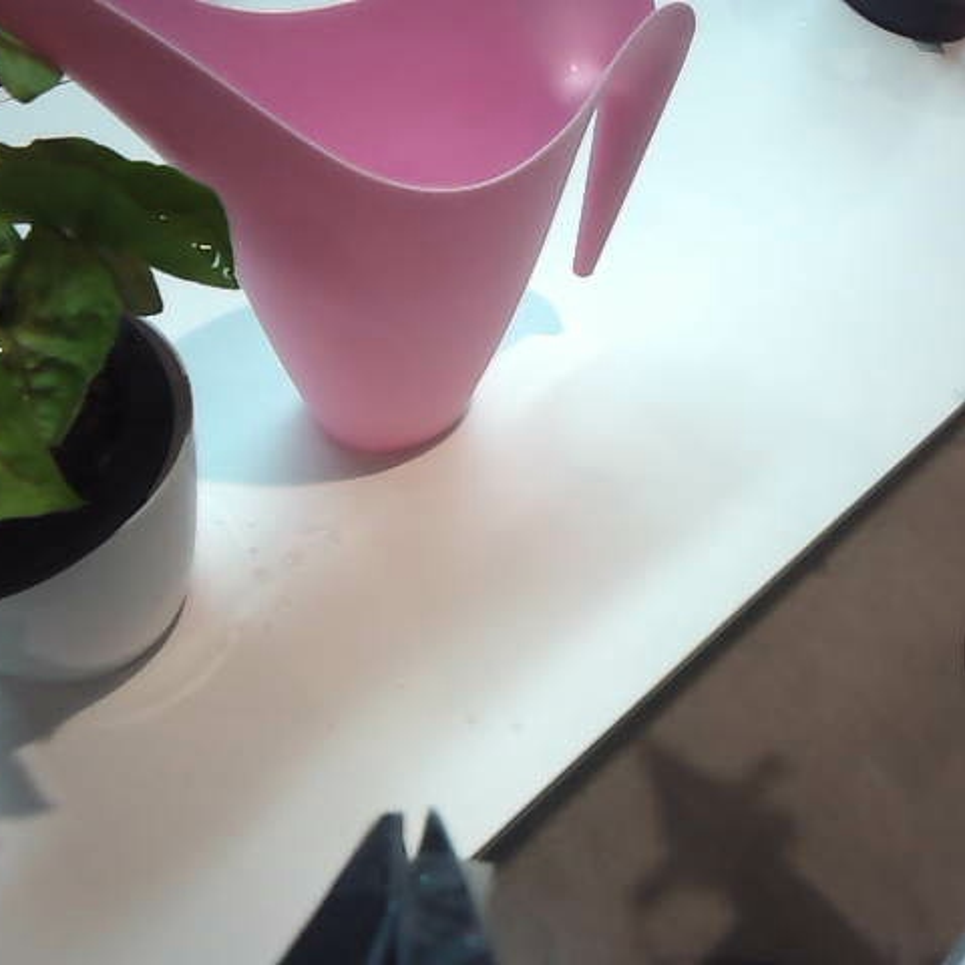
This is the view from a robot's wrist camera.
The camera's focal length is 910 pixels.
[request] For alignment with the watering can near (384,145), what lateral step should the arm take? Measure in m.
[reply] left 0.047
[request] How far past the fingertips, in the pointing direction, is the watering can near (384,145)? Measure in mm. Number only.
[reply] 369
